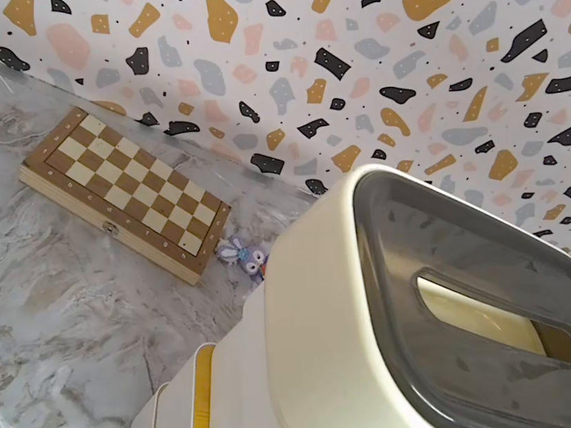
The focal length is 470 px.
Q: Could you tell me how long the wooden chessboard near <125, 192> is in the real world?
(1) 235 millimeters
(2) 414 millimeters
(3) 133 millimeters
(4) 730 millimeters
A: 1
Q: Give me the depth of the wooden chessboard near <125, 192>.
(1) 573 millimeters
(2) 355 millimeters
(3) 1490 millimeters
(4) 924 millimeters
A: 1
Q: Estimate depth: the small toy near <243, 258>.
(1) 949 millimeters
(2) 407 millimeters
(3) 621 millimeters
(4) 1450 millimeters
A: 3
